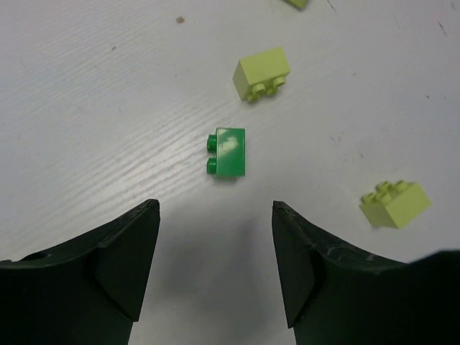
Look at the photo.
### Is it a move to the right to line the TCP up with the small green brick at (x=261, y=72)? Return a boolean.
true

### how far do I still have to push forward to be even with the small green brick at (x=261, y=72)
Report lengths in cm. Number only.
9.3

